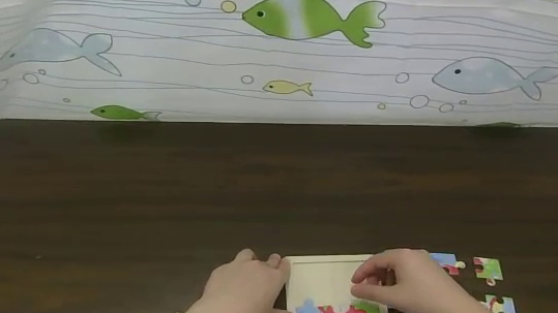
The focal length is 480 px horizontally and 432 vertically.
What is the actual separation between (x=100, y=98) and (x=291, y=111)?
282mm

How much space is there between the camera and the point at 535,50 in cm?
61.3

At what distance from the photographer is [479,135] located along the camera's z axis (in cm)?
80.1

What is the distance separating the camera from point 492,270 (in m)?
0.57

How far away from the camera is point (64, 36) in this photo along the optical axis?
624mm

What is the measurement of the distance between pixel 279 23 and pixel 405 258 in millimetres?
346

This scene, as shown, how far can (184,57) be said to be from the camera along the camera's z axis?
64.4cm

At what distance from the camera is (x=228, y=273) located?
0.47 m

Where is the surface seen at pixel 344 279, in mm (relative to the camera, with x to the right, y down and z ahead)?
(76, 157, 554)

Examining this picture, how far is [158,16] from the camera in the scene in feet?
1.95

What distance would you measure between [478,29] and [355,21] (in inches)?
6.19

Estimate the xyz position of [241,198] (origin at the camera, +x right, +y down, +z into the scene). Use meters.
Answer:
(-0.051, 0.062, 0.649)

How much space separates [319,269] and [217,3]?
372mm

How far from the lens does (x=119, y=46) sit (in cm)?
63.6

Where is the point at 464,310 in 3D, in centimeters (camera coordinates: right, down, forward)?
(16.8, 15.5, 43.1)

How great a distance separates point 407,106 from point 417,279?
33.1 cm

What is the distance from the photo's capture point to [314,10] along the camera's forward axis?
58.5 cm
